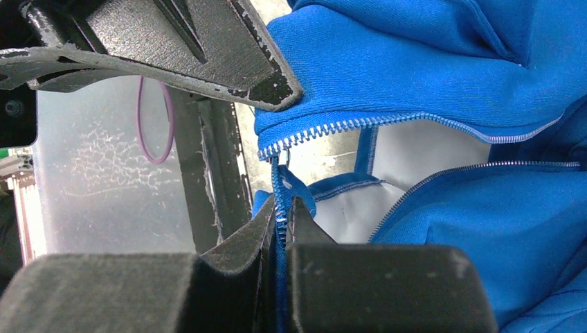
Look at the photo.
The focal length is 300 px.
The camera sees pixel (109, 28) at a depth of 107 millimeters.
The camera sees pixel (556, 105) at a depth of 150 millimeters.
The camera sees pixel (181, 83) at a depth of 110 millimeters.
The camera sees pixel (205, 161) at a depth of 478 millimeters.
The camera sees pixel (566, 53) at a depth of 157 millimeters.
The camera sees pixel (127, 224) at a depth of 538 millimeters.
